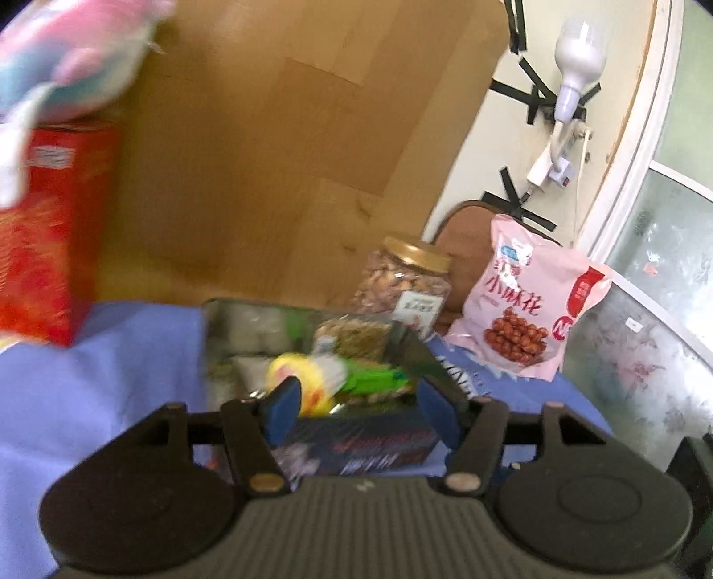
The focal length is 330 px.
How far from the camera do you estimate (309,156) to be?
0.35 m

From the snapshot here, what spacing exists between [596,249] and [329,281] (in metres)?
0.58

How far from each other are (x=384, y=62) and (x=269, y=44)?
13.1 cm

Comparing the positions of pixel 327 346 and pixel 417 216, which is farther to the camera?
pixel 417 216

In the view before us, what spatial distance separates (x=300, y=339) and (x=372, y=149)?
23.9cm

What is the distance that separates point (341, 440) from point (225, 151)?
1.008 ft

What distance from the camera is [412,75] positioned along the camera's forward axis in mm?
322

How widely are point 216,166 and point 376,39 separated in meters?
0.23

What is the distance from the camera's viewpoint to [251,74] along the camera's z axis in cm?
26.7

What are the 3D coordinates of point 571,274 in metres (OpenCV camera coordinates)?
(0.331, -0.051, 0.456)

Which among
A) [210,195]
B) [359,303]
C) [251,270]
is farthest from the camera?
[359,303]

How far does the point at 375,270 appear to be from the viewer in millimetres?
419

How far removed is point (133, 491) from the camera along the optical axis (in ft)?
0.15

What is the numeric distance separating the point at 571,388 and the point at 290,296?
528mm

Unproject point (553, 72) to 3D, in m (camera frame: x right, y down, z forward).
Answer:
(0.314, -0.390, 0.382)

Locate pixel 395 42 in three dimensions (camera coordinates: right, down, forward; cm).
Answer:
(3.4, -30.0, 28.8)

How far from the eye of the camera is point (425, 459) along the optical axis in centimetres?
28.8

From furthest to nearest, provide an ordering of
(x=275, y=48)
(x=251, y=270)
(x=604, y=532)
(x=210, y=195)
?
(x=251, y=270) > (x=210, y=195) > (x=275, y=48) > (x=604, y=532)

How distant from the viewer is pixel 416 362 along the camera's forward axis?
1.067ft

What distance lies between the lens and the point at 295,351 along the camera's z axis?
30.6 cm

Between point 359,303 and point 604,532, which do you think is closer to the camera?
point 604,532

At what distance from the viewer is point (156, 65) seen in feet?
0.72
